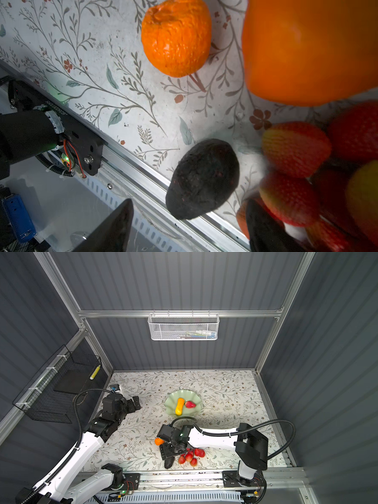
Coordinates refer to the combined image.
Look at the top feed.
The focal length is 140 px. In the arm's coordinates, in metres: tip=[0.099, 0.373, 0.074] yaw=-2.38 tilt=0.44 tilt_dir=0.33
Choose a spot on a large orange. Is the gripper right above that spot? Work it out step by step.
Large orange: at (320, 48)
Spot straight below the gripper: (195, 192)
Error right in the image ~ 0.051 m
Error up in the image ~ 0.084 m
Image right, in the arm's axes = (cos(yaw), sin(yaw)) = (cos(-2.38), sin(-2.38)) = (-0.724, -0.690)
Image up, in the arm's axes = (-sin(yaw), cos(yaw)) = (0.690, -0.724)
Move = error right * image right + error up * image up = 0.051 * (-0.724, -0.690) + 0.084 * (0.690, -0.724) = (0.021, -0.096) m
Goal = tip + move = (0.099, 0.373) + (0.021, -0.096) = (0.120, 0.277) m
Distance to move = sqrt(0.021**2 + (-0.096)**2) = 0.098 m
Lined up (within 0.02 m)? 0.098 >= 0.02, so no
